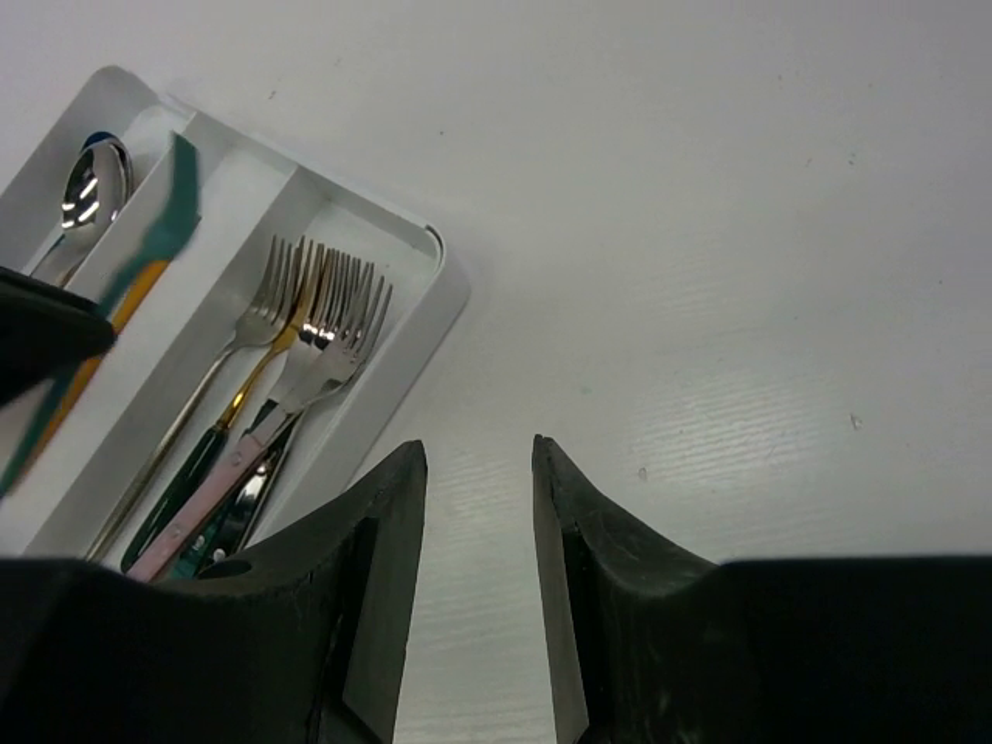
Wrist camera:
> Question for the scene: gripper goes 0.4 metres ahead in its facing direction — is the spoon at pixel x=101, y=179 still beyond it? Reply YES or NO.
NO.
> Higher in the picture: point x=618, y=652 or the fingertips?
In the picture, the fingertips appear higher than point x=618, y=652.
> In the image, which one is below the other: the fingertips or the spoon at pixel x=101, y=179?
The fingertips appear below the spoon at pixel x=101, y=179 in the image.
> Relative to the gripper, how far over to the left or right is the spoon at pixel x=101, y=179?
21.9 centimetres to the left to line up with the spoon at pixel x=101, y=179.
